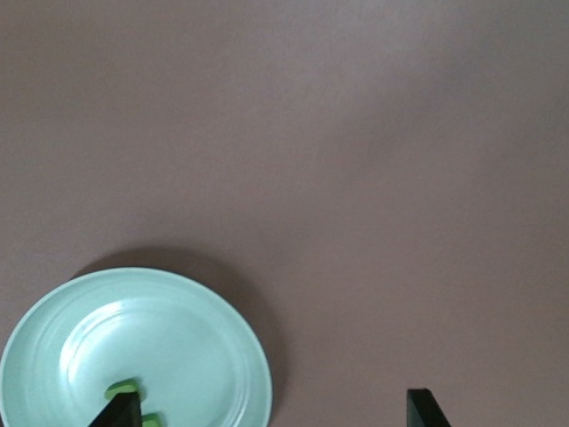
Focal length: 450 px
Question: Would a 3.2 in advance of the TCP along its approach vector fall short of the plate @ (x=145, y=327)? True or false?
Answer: True.

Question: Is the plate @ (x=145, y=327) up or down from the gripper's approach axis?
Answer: Down.

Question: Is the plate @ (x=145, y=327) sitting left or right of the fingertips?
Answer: Left.

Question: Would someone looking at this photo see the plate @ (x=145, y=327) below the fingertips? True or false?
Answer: False.

